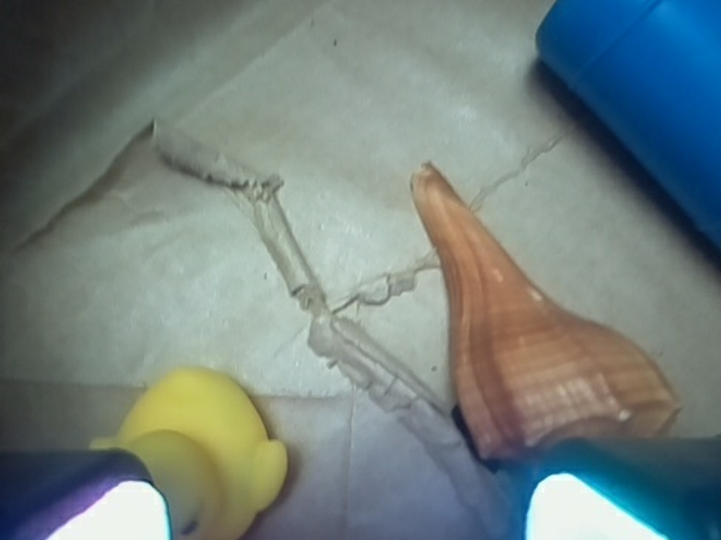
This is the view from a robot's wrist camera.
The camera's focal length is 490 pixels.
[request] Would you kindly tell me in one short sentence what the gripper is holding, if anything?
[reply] The gripper does not appear to be holding anything.
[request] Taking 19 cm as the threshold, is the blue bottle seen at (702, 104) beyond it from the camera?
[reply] No.
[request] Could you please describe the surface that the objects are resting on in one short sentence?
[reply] The objects are resting on a pale, wrinkled, paper-like surface with creases and torn-looking ridges.
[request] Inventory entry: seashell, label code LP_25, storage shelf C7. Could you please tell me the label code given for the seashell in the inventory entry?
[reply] The label code for the seashell is LP_25.
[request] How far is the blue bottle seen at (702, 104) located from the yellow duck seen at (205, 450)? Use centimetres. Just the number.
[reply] 10.9
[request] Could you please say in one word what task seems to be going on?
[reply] Picking
